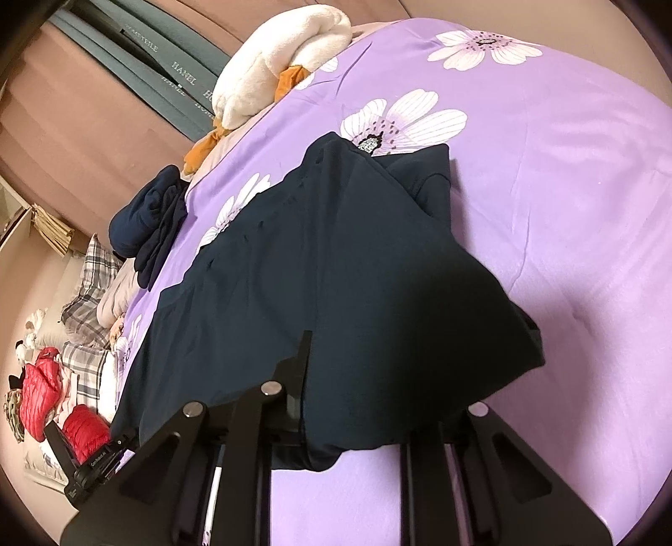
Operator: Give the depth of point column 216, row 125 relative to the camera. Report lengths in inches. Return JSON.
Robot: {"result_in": 29.0}
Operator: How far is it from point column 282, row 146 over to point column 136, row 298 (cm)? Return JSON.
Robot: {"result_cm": 70.1}
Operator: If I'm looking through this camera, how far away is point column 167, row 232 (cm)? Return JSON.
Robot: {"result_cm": 57.3}
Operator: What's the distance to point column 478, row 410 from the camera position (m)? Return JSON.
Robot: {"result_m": 0.065}
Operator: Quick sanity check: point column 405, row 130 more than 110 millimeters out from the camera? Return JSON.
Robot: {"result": true}
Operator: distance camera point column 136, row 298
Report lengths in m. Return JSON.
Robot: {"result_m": 0.681}
